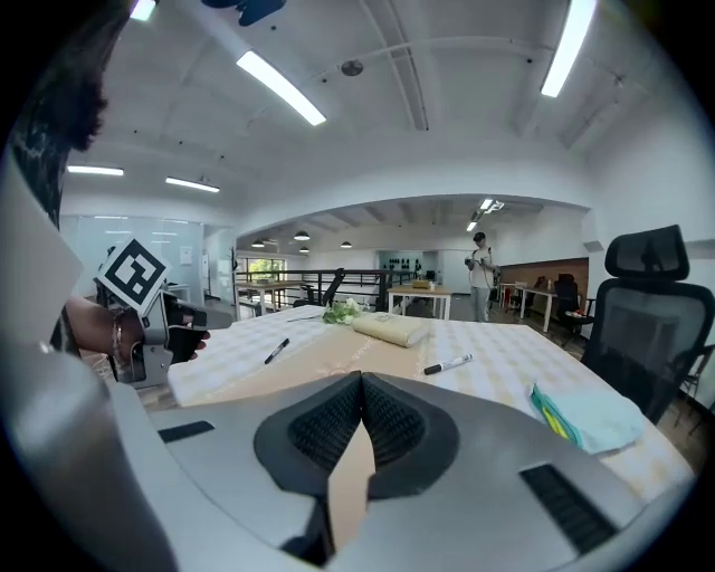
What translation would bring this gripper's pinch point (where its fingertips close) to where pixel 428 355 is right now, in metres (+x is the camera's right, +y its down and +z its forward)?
(0.185, 0.126, 0.310)

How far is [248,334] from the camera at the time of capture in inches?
20.81

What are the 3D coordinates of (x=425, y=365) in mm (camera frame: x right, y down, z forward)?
(151, 184, 369)

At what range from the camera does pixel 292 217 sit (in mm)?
3576

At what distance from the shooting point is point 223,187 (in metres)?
3.77

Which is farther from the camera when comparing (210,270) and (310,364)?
(210,270)

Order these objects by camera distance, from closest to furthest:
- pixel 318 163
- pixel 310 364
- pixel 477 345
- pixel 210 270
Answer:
1. pixel 310 364
2. pixel 477 345
3. pixel 318 163
4. pixel 210 270

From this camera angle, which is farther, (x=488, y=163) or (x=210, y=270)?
(x=210, y=270)

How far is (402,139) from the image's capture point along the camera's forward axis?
2.43 metres

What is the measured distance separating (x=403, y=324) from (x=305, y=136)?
13.200 feet

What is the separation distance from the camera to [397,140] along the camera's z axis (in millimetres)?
2466

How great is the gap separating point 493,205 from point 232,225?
7.57 metres

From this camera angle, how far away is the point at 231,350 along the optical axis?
0.40 meters

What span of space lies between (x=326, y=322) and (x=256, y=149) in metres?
4.38

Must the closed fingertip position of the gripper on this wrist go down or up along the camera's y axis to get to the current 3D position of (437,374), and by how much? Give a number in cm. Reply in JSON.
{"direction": "down", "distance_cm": 13.5}

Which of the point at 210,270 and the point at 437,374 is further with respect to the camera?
the point at 210,270

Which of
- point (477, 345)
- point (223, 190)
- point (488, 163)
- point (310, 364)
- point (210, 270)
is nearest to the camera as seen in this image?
point (310, 364)

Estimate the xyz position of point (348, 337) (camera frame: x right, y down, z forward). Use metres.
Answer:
(-0.047, 0.164, 0.548)

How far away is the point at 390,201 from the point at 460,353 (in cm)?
292.7

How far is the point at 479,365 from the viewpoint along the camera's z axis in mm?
342

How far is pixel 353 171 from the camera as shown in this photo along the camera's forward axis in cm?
287.4

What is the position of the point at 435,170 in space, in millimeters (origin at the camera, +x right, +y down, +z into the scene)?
(1207, -1959, 2315)

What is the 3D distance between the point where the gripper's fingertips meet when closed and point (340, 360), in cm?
32.7

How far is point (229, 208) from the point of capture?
413.8 centimetres

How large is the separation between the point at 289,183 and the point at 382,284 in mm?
3264

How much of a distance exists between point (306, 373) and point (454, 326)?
59.6 cm

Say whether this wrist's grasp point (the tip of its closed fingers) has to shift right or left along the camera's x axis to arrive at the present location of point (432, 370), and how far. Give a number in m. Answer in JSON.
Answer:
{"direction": "right", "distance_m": 0.162}
